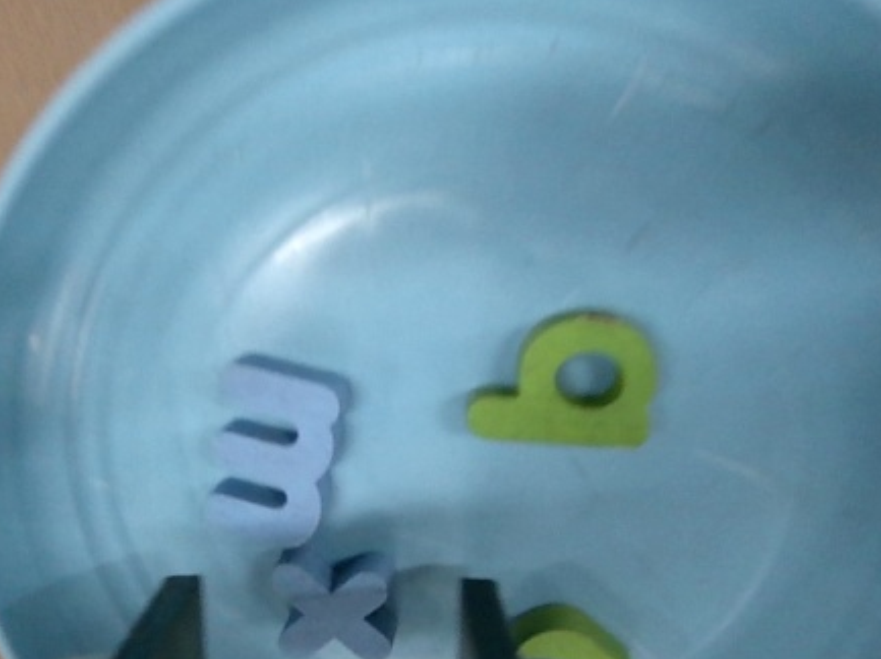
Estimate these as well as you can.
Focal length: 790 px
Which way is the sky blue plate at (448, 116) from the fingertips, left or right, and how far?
Right: 2.3 cm.
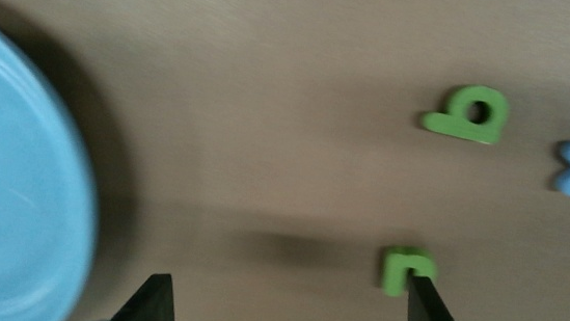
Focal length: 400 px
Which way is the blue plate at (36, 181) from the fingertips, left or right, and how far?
Left: 13.1 cm.
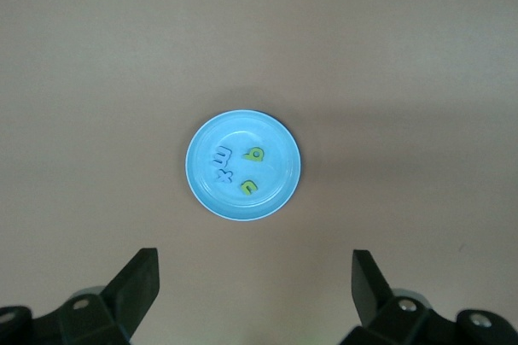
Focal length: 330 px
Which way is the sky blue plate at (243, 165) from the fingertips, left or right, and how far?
Left: 4.8 cm.
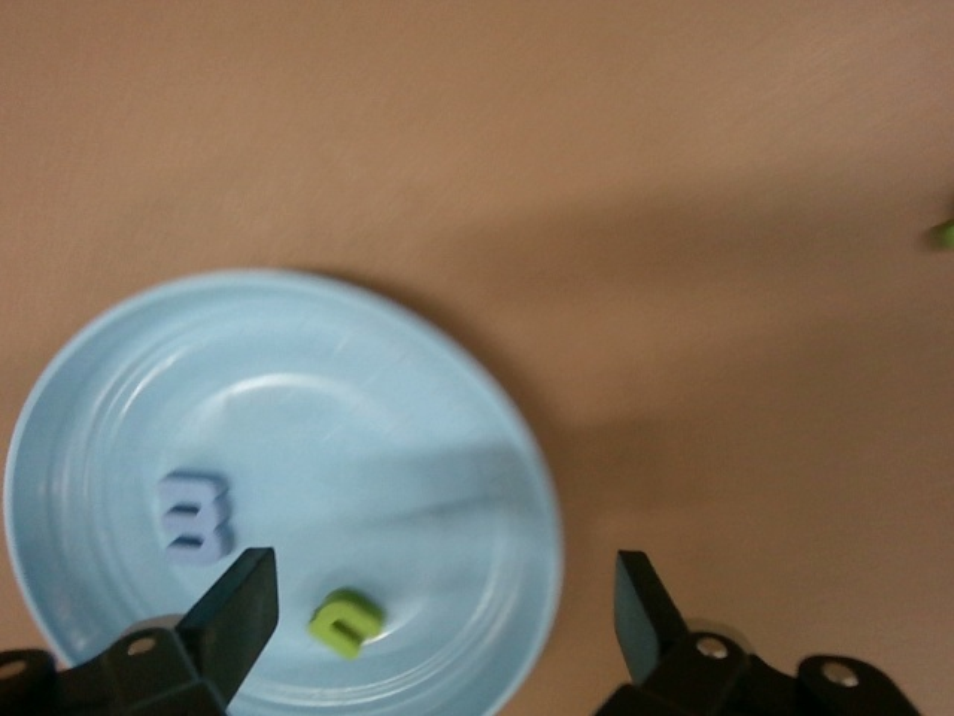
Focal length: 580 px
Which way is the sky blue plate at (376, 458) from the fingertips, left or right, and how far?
Left: 2.9 cm.
